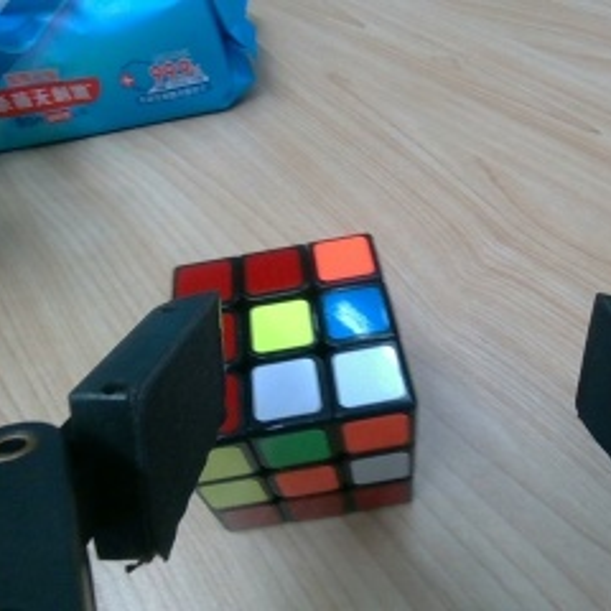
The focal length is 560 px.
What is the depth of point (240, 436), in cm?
11.9
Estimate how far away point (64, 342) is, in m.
0.210
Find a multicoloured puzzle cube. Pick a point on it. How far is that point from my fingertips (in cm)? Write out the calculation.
Where the fingertips would meet: pixel (391, 337), depth ≈ 11.2 cm
Multicoloured puzzle cube: pixel (309, 462), depth ≈ 13.1 cm
Forward = object depth − fingertip depth = 13.1 − 11.2 = 1.9 cm
Right of the fingertips ≈ -1.8 cm
Down from the fingertips ≈ 3.1 cm
Distance = √(forward² + right² + down²) = √(1.9² + (-1.8)² + 3.1²) = 4.1 cm
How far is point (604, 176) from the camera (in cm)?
24.6
